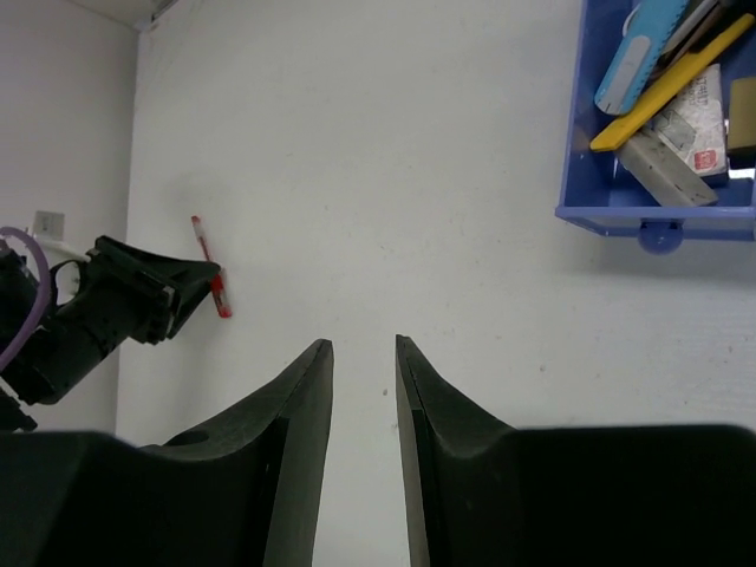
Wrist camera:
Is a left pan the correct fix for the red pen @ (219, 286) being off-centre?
yes
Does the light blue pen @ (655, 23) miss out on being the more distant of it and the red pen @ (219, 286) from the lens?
yes
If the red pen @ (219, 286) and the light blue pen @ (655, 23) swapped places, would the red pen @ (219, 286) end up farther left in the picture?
no
